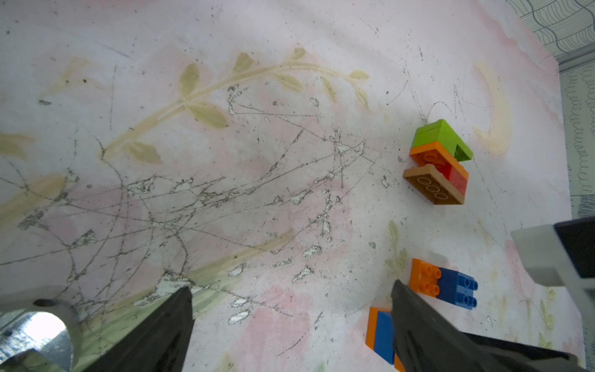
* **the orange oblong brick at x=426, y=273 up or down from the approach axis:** down
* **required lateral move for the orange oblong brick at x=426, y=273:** right
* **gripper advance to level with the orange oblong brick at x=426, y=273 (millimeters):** 93
